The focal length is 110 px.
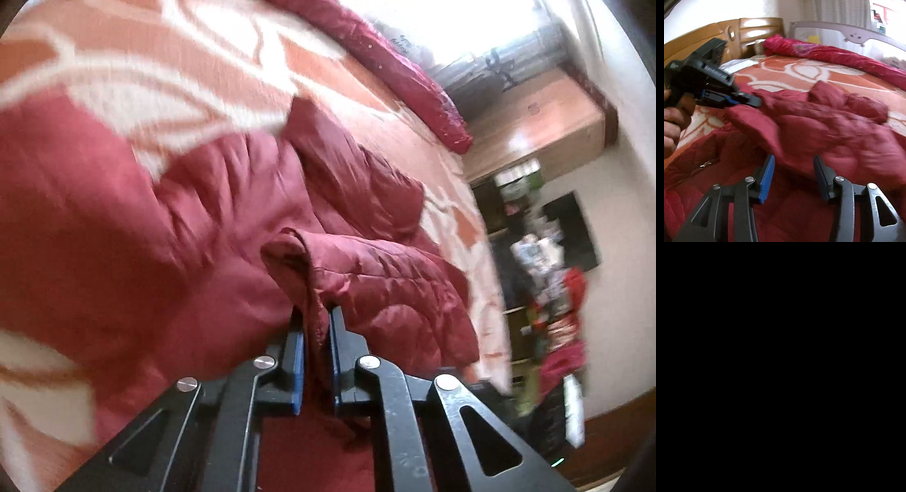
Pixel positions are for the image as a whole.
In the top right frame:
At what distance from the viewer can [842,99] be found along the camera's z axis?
11.32 inches

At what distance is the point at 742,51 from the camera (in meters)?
1.05

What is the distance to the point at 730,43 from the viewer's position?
2.916 feet

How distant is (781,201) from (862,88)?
53.4 cm

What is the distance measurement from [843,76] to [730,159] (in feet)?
2.05

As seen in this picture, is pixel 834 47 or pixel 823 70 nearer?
pixel 823 70

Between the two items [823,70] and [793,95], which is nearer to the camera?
[793,95]

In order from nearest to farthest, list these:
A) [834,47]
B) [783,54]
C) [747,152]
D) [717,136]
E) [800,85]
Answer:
1. [747,152]
2. [717,136]
3. [800,85]
4. [834,47]
5. [783,54]

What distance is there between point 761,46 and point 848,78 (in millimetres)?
1008

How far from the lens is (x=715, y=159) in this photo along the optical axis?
16.9 centimetres

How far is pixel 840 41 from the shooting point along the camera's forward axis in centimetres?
105.0

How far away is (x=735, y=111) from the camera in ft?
0.47

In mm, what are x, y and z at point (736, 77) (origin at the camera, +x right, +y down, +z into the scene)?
(-296, -261, 616)

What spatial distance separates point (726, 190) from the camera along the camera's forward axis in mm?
64

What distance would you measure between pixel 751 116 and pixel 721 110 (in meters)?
0.20

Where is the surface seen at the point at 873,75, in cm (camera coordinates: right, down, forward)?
(62.5, -34.2, 59.0)

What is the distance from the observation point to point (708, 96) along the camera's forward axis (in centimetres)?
16.1
